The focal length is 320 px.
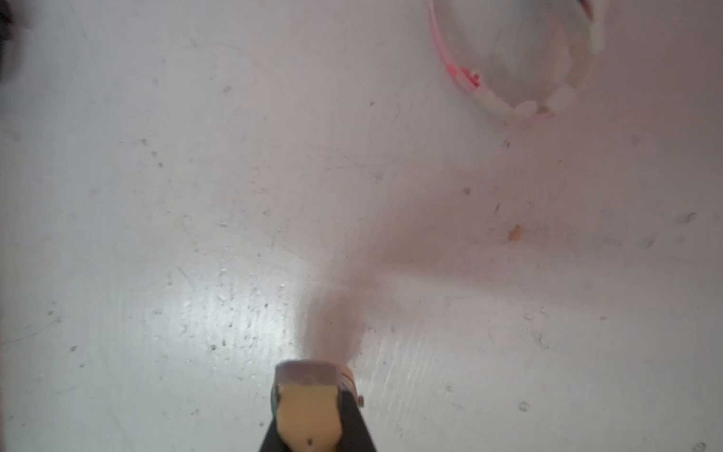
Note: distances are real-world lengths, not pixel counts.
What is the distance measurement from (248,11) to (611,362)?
0.670 feet

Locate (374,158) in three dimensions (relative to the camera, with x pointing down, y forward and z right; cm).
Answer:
(-2.6, 13.2, 0.4)

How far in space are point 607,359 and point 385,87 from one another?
0.478ft

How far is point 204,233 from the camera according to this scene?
13.4cm

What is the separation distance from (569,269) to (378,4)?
12.5 centimetres

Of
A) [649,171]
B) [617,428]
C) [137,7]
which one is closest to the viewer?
[137,7]

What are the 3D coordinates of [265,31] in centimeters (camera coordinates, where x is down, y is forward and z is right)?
(-7.0, 12.0, -3.7)

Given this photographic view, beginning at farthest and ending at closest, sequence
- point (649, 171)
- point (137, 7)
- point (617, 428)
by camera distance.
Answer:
1. point (617, 428)
2. point (649, 171)
3. point (137, 7)

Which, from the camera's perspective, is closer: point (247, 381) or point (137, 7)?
point (137, 7)

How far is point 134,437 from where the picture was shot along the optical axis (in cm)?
15.4

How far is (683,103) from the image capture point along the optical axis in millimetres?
135

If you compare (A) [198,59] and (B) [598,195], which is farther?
(B) [598,195]

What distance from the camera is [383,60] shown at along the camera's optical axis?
4.90 inches

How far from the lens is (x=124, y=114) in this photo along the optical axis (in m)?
0.122

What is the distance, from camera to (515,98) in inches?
5.14

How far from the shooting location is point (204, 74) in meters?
0.121

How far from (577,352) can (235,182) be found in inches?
6.45

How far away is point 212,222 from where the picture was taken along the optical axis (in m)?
0.133

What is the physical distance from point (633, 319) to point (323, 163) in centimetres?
14.5

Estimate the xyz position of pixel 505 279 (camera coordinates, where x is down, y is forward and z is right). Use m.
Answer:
(0.021, 0.146, 0.060)

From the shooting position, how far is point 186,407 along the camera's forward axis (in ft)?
0.498

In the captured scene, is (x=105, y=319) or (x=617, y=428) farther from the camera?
(x=617, y=428)

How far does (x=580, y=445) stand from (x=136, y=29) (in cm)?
25.8
